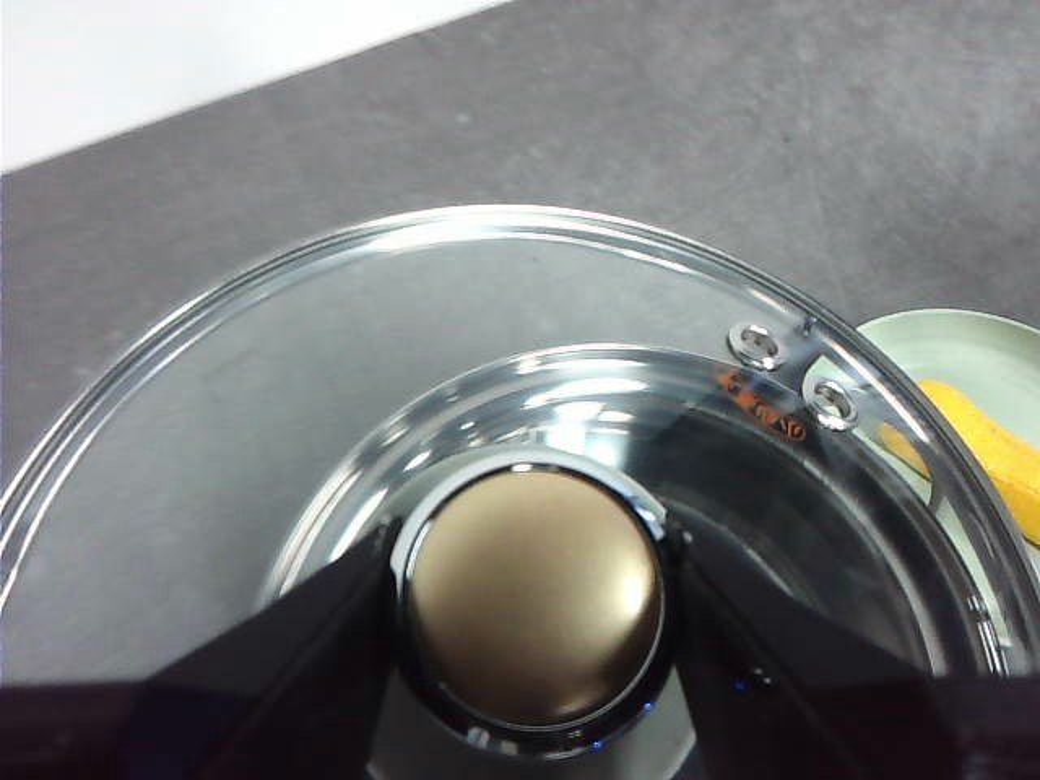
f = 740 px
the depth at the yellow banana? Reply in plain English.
In this image, the depth of the yellow banana is roughly 378mm.
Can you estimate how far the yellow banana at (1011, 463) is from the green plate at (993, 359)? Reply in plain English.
The distance from the green plate at (993, 359) to the yellow banana at (1011, 463) is 97mm.
